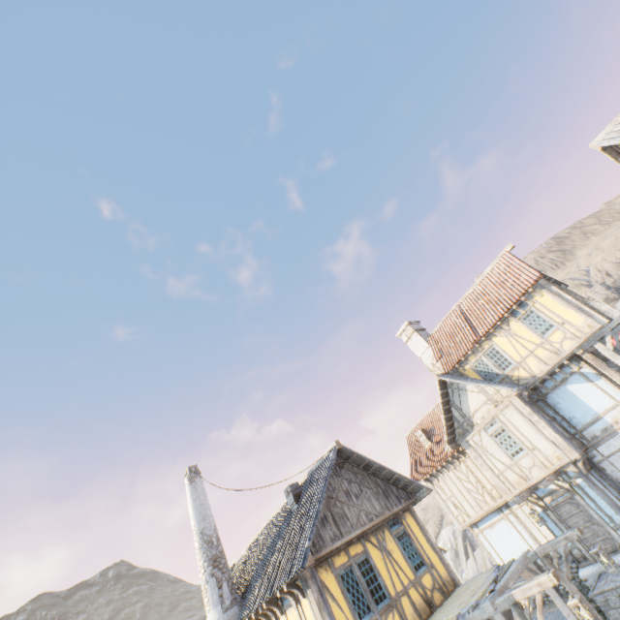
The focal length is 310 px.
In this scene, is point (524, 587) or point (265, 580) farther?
point (265, 580)

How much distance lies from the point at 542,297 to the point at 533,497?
8.91 m

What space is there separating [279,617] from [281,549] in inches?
69.2

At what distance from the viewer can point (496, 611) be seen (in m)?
7.92

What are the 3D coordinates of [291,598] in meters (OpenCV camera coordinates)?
(-0.58, 8.83, 9.50)

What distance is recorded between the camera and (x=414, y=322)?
859 inches

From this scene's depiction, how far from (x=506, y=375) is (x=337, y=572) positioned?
1151cm

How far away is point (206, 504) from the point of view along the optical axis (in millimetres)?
14086

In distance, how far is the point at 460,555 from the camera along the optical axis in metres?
44.2

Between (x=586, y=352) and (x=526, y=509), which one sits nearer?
(x=586, y=352)

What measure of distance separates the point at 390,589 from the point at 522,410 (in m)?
9.35

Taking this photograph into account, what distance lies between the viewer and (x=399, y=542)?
11.6 meters

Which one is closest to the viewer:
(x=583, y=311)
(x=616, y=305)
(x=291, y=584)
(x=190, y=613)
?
(x=291, y=584)

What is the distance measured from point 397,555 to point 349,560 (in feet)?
7.09

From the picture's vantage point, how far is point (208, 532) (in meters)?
13.2

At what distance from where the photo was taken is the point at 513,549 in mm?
16000

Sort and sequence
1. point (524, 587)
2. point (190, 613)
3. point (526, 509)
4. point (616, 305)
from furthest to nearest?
point (190, 613) → point (616, 305) → point (526, 509) → point (524, 587)

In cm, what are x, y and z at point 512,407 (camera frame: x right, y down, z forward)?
(947, 454, 1447)

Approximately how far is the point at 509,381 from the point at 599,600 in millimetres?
7950

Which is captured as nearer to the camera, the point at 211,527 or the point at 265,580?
the point at 265,580

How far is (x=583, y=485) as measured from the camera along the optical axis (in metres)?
12.6

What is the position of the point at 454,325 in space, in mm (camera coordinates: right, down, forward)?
(8672, 957, 18562)

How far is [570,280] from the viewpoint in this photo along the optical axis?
7862 cm
